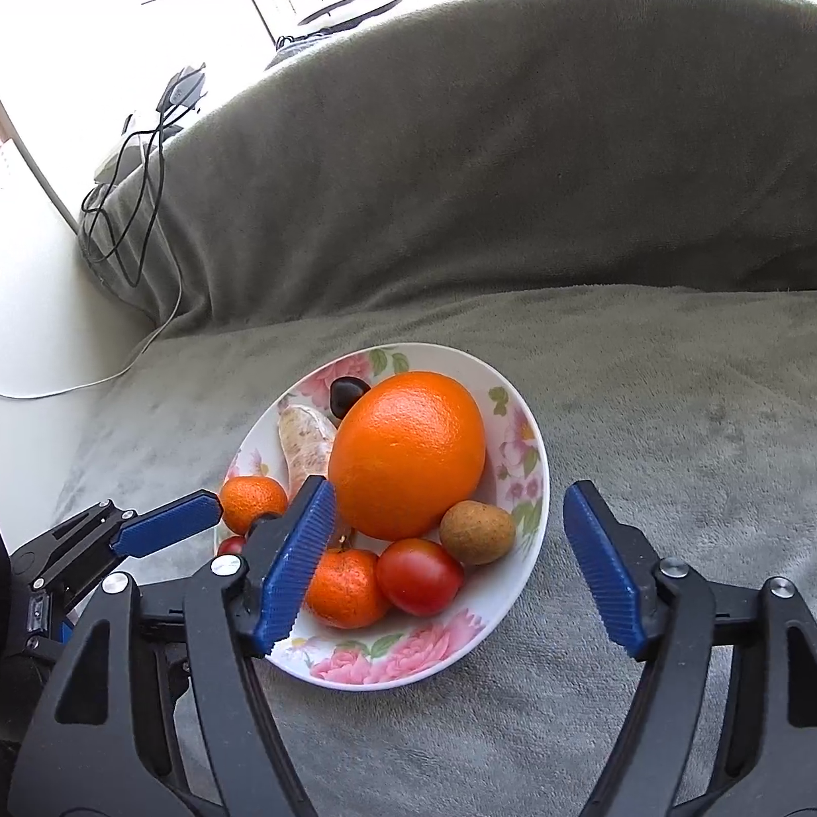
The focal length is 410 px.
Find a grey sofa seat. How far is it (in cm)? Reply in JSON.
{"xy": [741, 439], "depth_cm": 15.7}
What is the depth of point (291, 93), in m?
0.20
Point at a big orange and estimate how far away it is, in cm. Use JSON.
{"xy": [408, 453], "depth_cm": 14.7}
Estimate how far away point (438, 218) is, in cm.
26.1
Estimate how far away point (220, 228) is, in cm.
30.6
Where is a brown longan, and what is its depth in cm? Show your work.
Position in the image: (478, 533)
Endpoints: (439, 525), (514, 545)
Apparent span = √((514 - 439)² + (545 - 525)²) = 78 px
True span ≈ 2.8 cm
Distance from the camera = focal length · true span / apparent span = 410 · 2.8 / 78 = 14.7 cm
